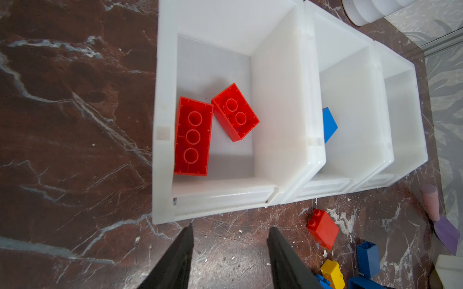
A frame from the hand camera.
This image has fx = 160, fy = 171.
Operator: If a sheet slid horizontally across the camera's lens and covered the red lego located at [235, 115] before the blue oblong plastic brick located at [367, 249], which side did it come in from, right or left?
[1] left
[2] right
Robot: [1] left
Operator: After rotating the image a quarter turn to the right, would the yellow lego located at [330, 269] sit above or below the red lego located at [235, 115]?
[1] below
[2] above
Robot: [1] below
Operator: In the unaltered camera image, is the blue oblong plastic brick located at [367, 249] to the left or right of the gripper?
[1] left
[2] right
Robot: [2] right
